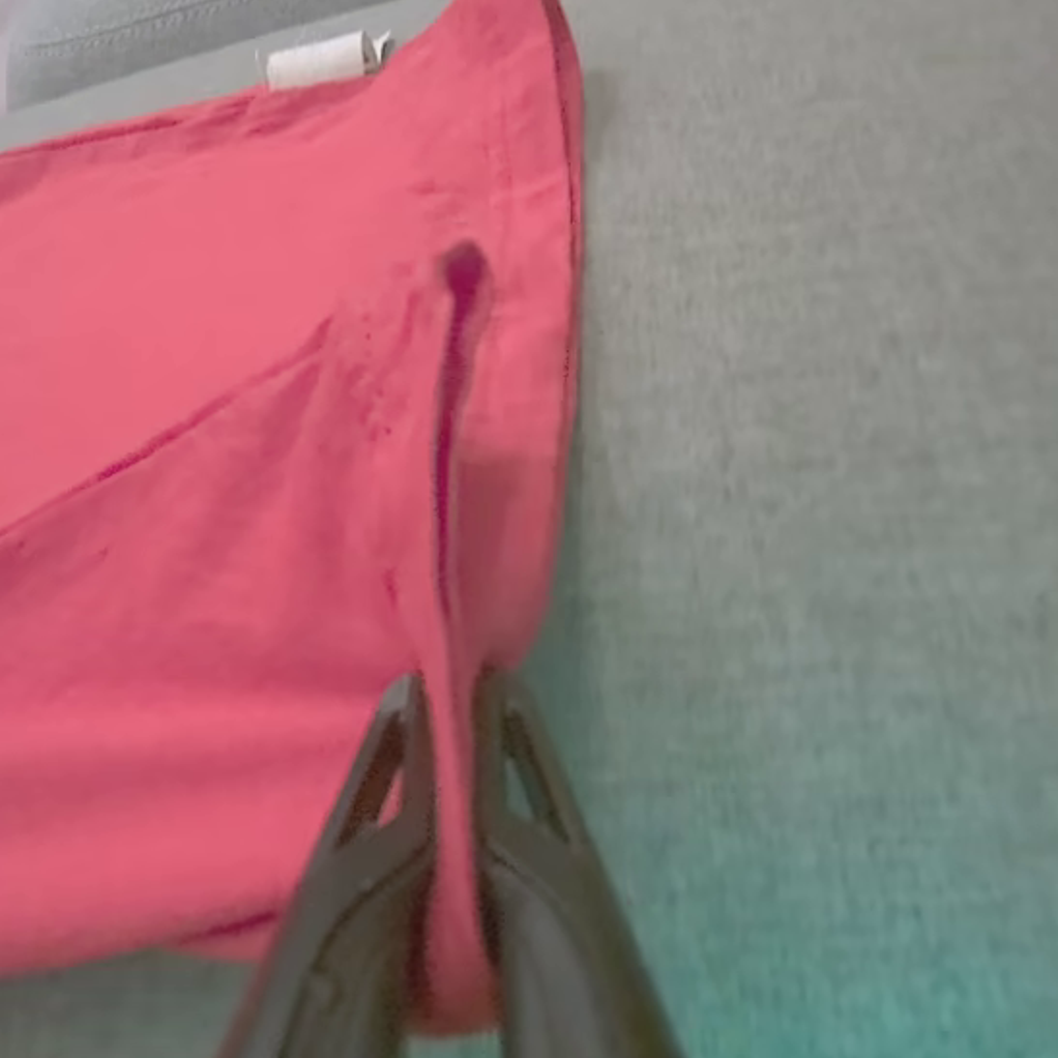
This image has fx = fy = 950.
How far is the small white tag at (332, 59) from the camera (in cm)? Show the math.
Physical span ≈ 3.3 cm
Edge pixels: (266, 75), (389, 46)
Apparent span = √((389 - 266)² + (75 - 46)²) = 126 px
Distance from the camera = focal length · physical span / apparent span = 950 · 3.3 / 126 = 24.9 cm
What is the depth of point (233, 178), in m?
0.23
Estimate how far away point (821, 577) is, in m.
0.13
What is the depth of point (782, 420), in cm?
14.7
